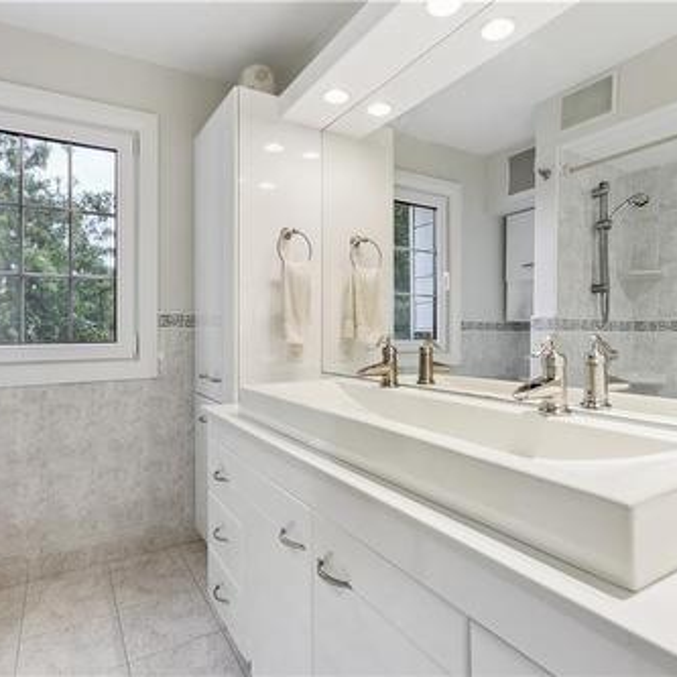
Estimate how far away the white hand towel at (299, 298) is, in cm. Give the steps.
Edges: (297, 261), (297, 347)
True span ≈ 34.7 cm
Span in pixels = 347 − 261 = 86 px
Focal length ≈ 480 px
Depth = focal length × true span ÷ span in pixels = 480 × 34.7 ÷ 86 = 193.7 cm
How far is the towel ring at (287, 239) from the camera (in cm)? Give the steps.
Edges: (276, 244), (312, 244)
True span ≈ 15.2 cm
Span in pixels = 312 − 276 = 36 px
Depth = focal length × true span ÷ span in pixels = 480 × 15.2 ÷ 36 = 202.7 cm
